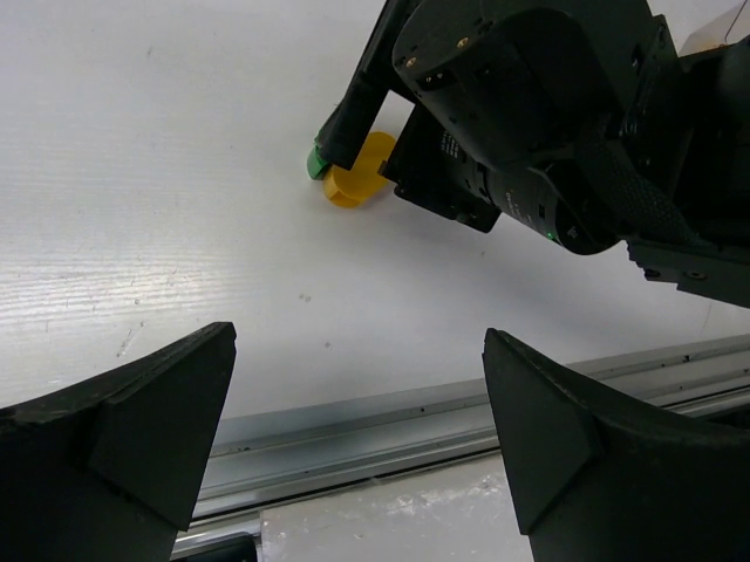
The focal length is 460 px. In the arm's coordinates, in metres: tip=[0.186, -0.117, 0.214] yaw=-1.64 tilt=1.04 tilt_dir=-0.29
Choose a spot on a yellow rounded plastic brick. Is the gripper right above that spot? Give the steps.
Yellow rounded plastic brick: at (347, 187)
Going straight down, the gripper lands at: (269, 337)
Offset right in the picture ≈ 0.048 m
Offset up in the picture ≈ 0.110 m
Picture right, in the arm's axes = (cos(yaw), sin(yaw)) = (cos(-1.64), sin(-1.64)) = (-0.069, -0.998)
Picture up, in the arm's axes = (-sin(yaw), cos(yaw)) = (0.998, -0.069)
Move = offset right × picture right + offset up × picture up = 0.048 × (-0.069, -0.998) + 0.110 × (0.998, -0.069) = (0.106, -0.055) m
New position = tip + move = (0.186, -0.117) + (0.106, -0.055) = (0.292, -0.172) m
Length of the move = √(0.106² + (-0.055)²) = 0.119 m
Lined up (within 0.02 m)? 0.119 ≥ 0.02, so no
